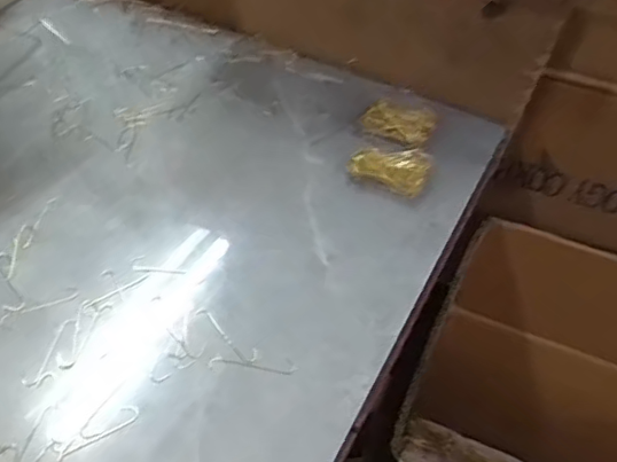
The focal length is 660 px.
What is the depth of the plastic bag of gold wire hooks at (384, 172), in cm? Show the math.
Edges: (354, 154), (428, 180)
Physical span: about 7.4 cm
Span in pixels = sqrt((428 - 354)^2 + (180 - 154)^2) = 78 px
Depth = focal length * physical span / span in pixels = 660 * 7.4 / 78 = 62.6 cm
